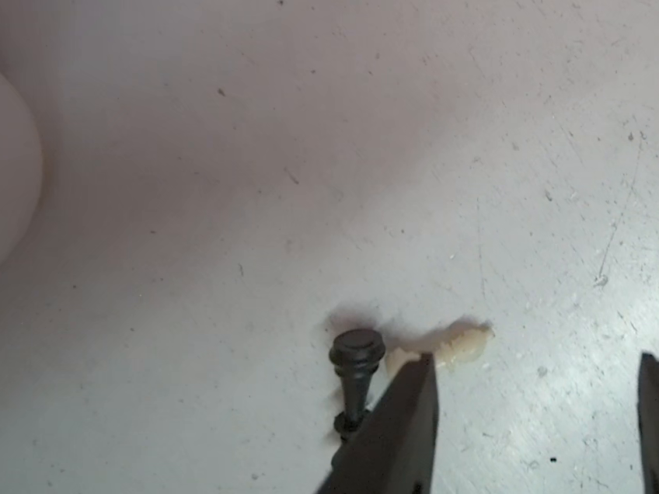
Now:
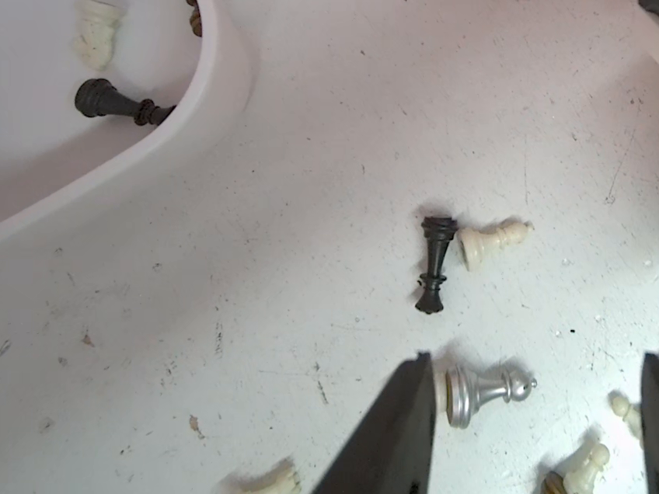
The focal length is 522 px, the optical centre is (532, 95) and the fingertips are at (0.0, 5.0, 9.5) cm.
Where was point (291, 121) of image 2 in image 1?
[122, 208]
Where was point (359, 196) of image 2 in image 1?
[239, 309]
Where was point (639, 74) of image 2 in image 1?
[640, 96]
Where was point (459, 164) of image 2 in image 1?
[383, 250]
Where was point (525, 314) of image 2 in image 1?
[488, 444]
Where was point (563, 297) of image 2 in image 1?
[538, 418]
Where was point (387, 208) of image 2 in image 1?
[282, 323]
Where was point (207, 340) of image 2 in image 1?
out of view
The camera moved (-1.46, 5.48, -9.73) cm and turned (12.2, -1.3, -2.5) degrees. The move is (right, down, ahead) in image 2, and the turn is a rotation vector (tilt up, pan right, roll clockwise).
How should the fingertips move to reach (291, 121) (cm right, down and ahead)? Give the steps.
In image 1: (122, 208)
Lens distortion: small
With the camera's turn undone = (122, 208) rotated by (-12.2, 1.3, 2.5) degrees = (107, 309)
Parallax in y = 309 - 121 = 188 px
Pixels from centre = 309 - 95 = 214 px
Depth = (focal length × move down - pixels from centre × move ahead) / parallax = (522 × 5.48 - 214 × (-9.73)) / 188 = (2860.56 - (-2082.22)) / 188 = 4942.78 / 188 = 26.3 cm
Right of the camera = (x - centre x) × depth / focal length = (291 - 532) × 26.3 / 522 = -12.1 cm
Down from the camera = (y - centre y) × depth / focal length = (121 - 95) × 26.3 / 522 = 1.3 cm
From the fingertips = (right, down, depth) - fingertips = (-12.1, 1.3, 26.3) - (0.0, 5.0, 9.5) = (-12.1, -3.7, 16.8) cm
Between the fingers? no
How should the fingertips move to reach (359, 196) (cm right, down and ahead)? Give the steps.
In image 1: (239, 309)
Lens distortion: small
With the camera's turn undone = (239, 309) rotated by (-12.2, 1.3, 2.5) degrees = (208, 434)
Parallax in y = 434 - 196 = 238 px
Pixels from centre = 434 - 95 = 339 px
Depth = (focal length × move down - pixels from centre × move ahead) / parallax = (522 × 5.48 - 339 × (-9.73)) / 238 = (2860.56 - (-3298.47)) / 238 = 6159.03 / 238 = 25.9 cm
Right of the camera ≈ -8.6 cm
Down from the camera ≈ 4.7 cm
From the fingertips = (right, down, depth) - fingertips = (-8.6, 4.7, 25.9) - (0.0, 5.0, 9.5) = (-8.6, -0.3, 16.4) cm
Between the fingers? no
